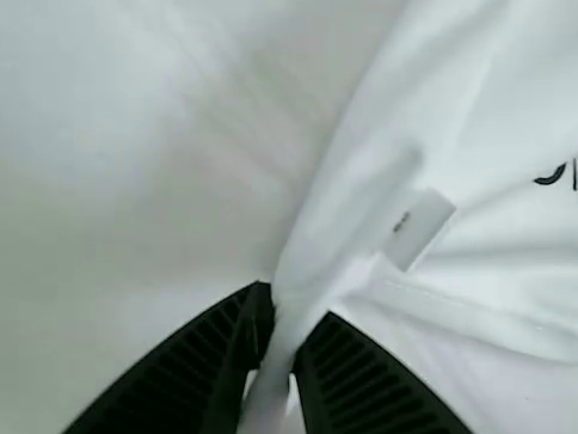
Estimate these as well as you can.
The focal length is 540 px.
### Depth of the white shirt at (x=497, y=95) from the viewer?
6.0 inches

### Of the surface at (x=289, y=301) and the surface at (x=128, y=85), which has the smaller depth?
the surface at (x=289, y=301)

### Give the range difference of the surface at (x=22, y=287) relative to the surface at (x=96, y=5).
1.5 inches

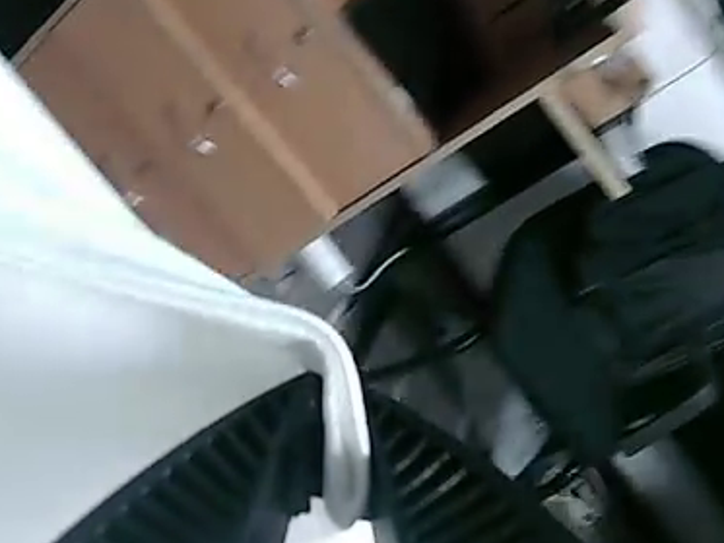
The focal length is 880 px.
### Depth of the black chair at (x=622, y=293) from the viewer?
82.2 inches

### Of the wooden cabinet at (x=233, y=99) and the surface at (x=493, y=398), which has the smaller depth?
the wooden cabinet at (x=233, y=99)

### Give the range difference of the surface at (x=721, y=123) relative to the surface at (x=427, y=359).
16.1 inches

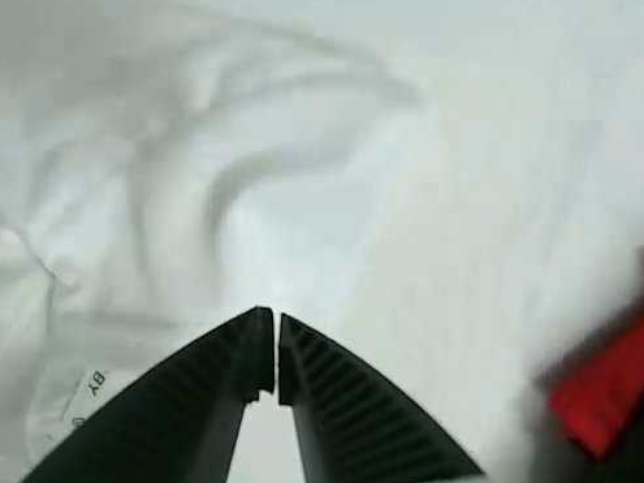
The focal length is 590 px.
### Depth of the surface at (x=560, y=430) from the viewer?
9.1 inches

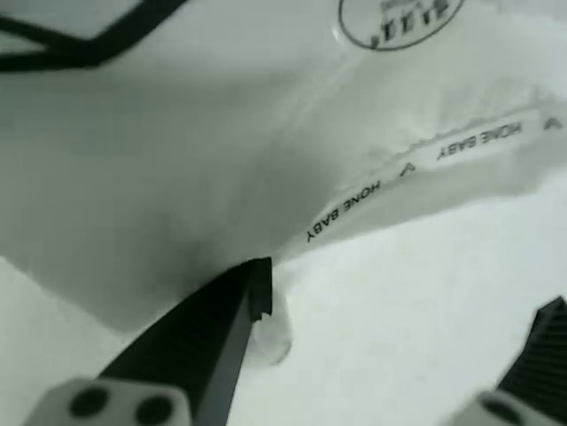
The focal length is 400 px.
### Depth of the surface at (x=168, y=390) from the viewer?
3.3 inches

